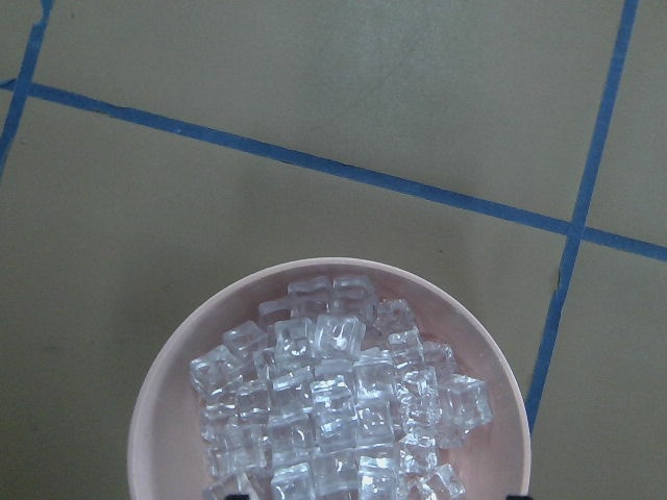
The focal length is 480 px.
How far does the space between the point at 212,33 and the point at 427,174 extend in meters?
0.18

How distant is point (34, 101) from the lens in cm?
33.7

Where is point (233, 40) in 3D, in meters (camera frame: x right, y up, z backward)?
(-0.071, 0.148, -0.341)

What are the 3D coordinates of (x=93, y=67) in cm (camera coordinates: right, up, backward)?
(-17.0, 12.8, -33.8)

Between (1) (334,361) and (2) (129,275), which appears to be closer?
(1) (334,361)

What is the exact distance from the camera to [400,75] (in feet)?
1.13

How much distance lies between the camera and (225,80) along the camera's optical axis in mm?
340

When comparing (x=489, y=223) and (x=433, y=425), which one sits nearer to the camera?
(x=433, y=425)

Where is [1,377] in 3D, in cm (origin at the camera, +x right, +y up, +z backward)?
(-23.1, -9.0, -33.2)

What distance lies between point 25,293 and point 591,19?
1.467 ft

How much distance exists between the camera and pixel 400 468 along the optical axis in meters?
0.29

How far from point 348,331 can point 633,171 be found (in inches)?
9.51

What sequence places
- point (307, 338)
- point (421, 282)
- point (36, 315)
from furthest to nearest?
point (36, 315) > point (307, 338) > point (421, 282)

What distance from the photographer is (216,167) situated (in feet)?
1.11

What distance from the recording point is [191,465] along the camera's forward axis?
28.7 centimetres

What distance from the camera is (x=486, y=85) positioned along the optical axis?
0.34m

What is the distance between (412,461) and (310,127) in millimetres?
229

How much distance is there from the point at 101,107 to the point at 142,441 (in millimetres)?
228

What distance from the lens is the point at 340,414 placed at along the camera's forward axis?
0.918 feet

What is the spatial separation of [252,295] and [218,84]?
0.535ft

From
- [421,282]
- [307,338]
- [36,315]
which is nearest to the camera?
[421,282]

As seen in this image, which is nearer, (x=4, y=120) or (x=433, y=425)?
(x=433, y=425)

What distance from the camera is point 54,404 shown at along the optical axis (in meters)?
0.33
